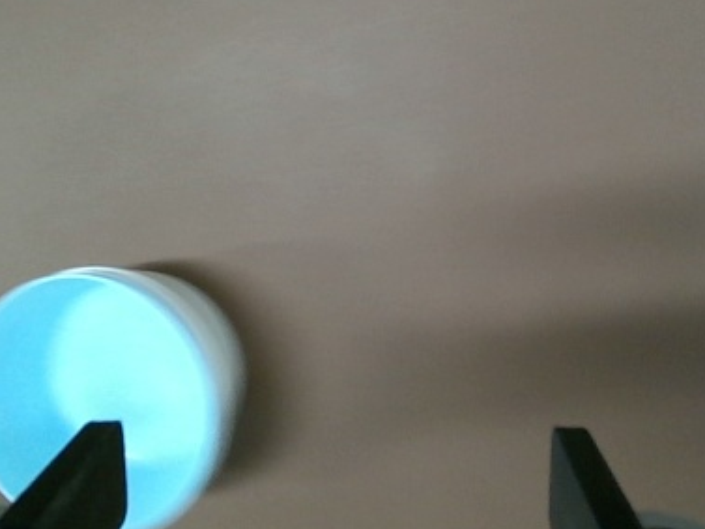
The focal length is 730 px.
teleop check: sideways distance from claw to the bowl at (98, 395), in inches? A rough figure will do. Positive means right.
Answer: -5
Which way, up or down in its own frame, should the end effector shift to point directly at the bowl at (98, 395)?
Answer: down
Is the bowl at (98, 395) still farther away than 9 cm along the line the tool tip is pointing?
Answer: yep
